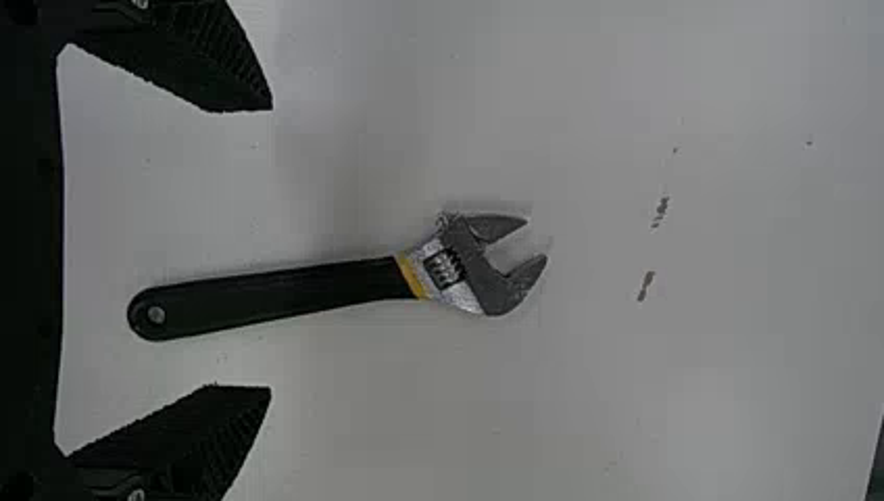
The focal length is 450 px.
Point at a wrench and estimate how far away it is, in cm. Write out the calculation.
Location: (443, 272)
Opposite edges: (151, 288), (548, 259)
Apparent span = sqrt((548 - 151)^2 + (288 - 259)^2) = 398 px
Real span ≈ 18.2 cm
Depth = focal length * real span / apparent span = 450 * 18.2 / 398 = 20.6 cm
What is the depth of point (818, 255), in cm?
22.5
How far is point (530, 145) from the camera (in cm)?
21.0
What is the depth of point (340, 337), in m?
0.22
